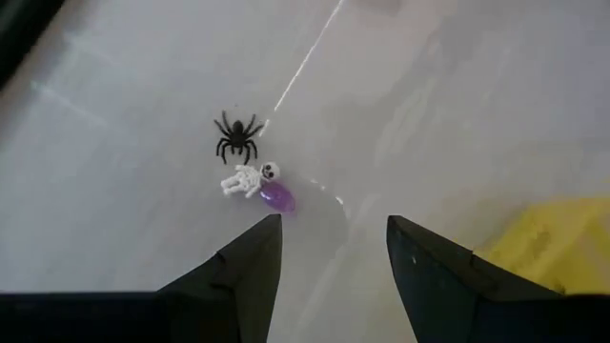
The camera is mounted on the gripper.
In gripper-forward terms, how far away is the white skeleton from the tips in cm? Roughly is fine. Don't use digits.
Seven centimetres.
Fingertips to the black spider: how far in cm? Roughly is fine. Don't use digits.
Ten centimetres.
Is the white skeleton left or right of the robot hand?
Left.
